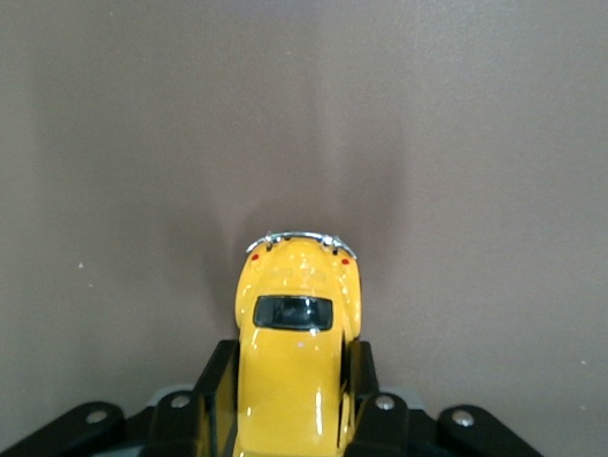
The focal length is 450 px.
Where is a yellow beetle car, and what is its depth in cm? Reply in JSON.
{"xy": [298, 295], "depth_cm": 14.5}
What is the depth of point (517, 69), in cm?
16.5
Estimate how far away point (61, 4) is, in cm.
16.5
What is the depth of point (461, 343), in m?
0.177
